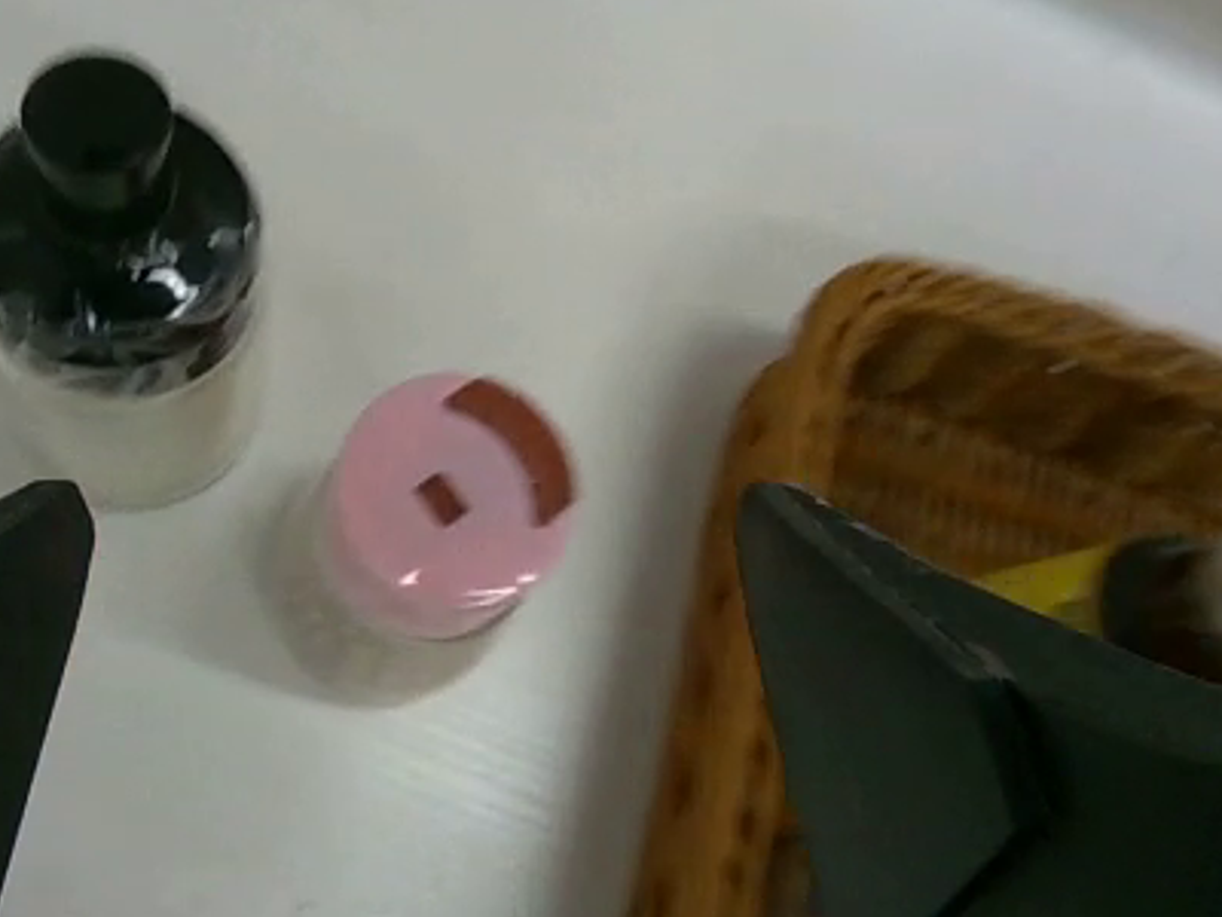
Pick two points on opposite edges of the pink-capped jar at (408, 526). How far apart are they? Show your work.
Actual size ≈ 4.2 cm
Edge pixels: (334, 465), (508, 610)
Size in the image = √((508 − 334)² + (610 − 465)²) = 226 px
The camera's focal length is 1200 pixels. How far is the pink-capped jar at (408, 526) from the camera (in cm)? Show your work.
Distance = focal length × actual size ÷ size in the image = 1200 × 4.2 ÷ 226 = 22.3 cm
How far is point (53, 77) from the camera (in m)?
0.198
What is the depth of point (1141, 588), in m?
0.231
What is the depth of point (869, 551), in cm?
11.2
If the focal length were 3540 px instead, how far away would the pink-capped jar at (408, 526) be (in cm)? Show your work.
Distance = focal length × actual size ÷ size in the image = 3540 × 4.2 ÷ 226 = 65.8 cm
